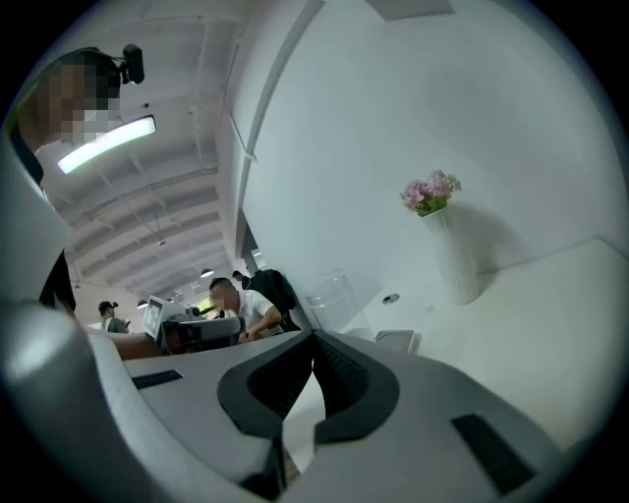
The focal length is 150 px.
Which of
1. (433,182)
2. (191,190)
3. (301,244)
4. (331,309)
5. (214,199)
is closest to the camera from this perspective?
(331,309)

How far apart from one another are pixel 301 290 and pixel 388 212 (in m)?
1.078

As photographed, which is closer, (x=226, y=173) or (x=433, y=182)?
(x=433, y=182)

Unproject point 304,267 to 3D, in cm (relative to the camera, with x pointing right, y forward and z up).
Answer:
(-8.7, 114.8, -11.2)

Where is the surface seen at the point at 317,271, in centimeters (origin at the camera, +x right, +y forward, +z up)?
(1.8, 101.4, -12.6)

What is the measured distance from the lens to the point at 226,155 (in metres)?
1.645

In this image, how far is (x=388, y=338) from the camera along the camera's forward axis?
29.4 cm

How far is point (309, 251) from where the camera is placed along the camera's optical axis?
100.8cm

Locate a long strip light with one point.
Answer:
[103, 142]

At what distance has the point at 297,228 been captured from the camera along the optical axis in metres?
1.016

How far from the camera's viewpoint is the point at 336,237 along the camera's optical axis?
752mm

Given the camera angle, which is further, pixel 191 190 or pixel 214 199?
pixel 214 199

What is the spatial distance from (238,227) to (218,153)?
1.339 m

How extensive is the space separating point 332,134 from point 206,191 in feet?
11.724

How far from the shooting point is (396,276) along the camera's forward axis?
1.833ft

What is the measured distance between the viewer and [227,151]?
157.5cm

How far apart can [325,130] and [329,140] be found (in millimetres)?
59

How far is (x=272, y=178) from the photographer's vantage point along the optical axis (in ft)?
3.405

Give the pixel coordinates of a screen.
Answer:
[155,315]
